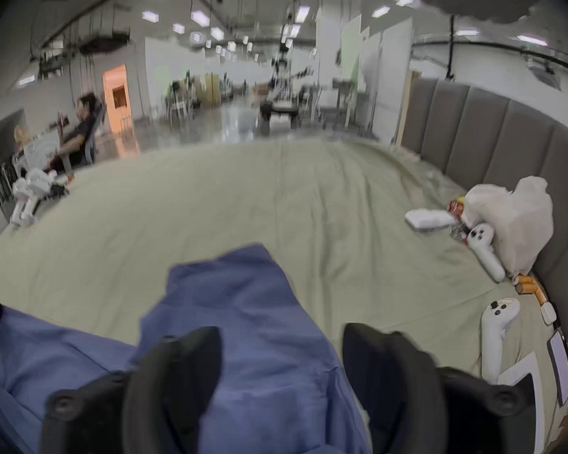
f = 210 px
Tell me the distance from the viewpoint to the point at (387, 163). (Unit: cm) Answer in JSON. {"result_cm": 57.7}
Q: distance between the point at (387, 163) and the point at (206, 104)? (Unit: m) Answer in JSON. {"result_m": 6.485}
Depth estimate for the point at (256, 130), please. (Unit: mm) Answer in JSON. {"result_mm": 3038}
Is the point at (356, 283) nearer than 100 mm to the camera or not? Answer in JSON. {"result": false}
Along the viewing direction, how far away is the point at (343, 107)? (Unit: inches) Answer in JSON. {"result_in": 159.4}
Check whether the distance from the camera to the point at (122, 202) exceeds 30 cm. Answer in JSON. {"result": true}
